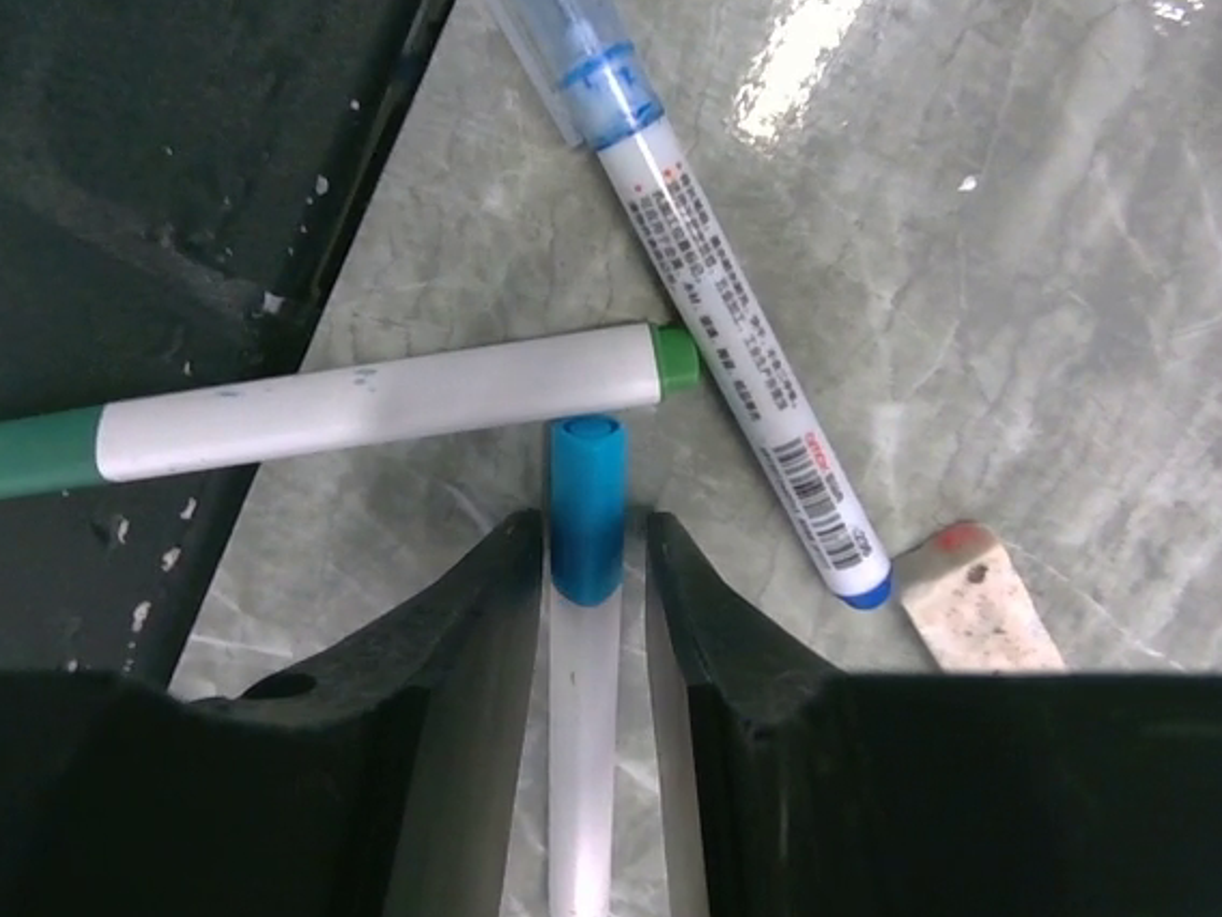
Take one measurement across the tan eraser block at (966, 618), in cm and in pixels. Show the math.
Actual size ≈ 2.0 cm
Edge pixels: (925, 640), (1024, 588)
Apparent size = √((1024 − 925)² + (640 − 588)²) = 112 px
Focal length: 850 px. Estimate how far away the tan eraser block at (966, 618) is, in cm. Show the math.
Distance from the camera = focal length × actual size ÷ apparent size = 850 × 2.0 ÷ 112 = 15.2 cm
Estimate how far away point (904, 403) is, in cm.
14.7
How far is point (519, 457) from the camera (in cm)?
14.6
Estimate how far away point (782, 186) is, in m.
0.131
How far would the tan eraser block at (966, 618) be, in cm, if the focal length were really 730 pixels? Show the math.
Distance from the camera = focal length × actual size ÷ apparent size = 730 × 2.0 ÷ 112 = 13.0 cm
